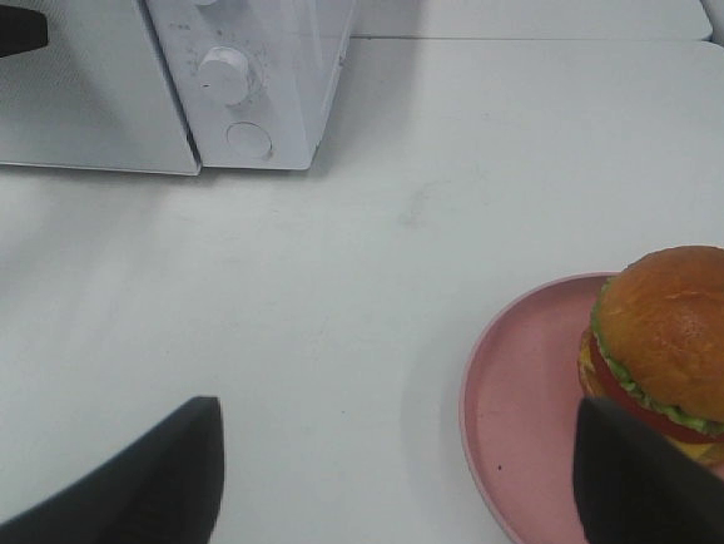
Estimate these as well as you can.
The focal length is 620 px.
> narrower than 0.8 inches, the round button at 252,143? Yes or no?
no
> how far away is the burger at 692,341 from the pink plate at 521,394
(in inches) No need to be exact. Leave out the unit.
5
> Of the round control at 227,74 and the burger at 692,341, which is a longer way from the camera?
round control
